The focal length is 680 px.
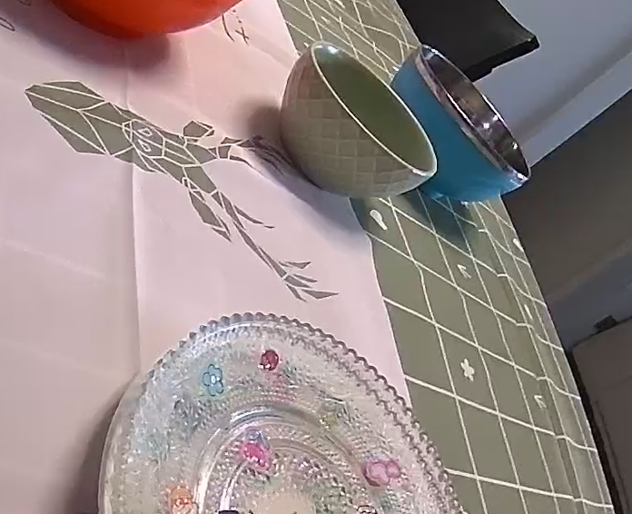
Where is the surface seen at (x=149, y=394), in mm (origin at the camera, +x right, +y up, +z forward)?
(-45, -37, 177)

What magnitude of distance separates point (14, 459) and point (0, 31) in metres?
0.197

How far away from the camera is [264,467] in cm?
20.1

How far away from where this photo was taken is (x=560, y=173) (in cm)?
285.6

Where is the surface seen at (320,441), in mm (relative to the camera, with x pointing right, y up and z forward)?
(2, -61, 222)

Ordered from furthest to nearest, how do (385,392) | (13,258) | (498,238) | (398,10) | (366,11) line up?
(398,10), (366,11), (498,238), (385,392), (13,258)

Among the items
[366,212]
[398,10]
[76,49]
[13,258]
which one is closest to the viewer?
[13,258]

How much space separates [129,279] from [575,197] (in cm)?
280.4

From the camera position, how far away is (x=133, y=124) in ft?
0.948

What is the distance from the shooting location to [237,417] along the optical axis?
0.201 m

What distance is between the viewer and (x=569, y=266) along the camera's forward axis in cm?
265.3

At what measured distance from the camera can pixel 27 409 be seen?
0.566 ft

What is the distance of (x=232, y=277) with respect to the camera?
0.276 m

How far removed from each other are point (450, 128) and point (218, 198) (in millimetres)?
217

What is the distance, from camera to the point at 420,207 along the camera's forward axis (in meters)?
0.493

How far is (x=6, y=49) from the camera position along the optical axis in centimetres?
26.1

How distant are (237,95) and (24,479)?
0.273 meters

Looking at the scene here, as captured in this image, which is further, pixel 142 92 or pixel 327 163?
pixel 327 163

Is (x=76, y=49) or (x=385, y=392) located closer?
(x=385, y=392)

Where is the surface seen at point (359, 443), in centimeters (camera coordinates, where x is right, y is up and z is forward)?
(1.6, -6.4, 23.2)

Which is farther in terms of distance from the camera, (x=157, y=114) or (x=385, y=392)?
(x=157, y=114)

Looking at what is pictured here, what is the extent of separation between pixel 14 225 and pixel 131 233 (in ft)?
0.160

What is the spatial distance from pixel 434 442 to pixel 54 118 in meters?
0.229
